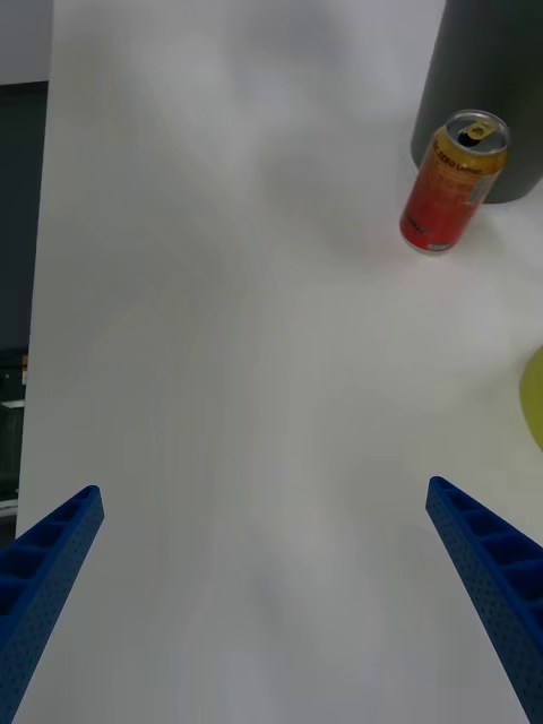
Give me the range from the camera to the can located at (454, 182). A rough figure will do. 38 centimeters
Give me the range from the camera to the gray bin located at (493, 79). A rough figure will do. 39 centimeters
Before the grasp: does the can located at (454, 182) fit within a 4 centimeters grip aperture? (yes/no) no
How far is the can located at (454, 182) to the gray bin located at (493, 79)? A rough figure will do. 10 centimeters
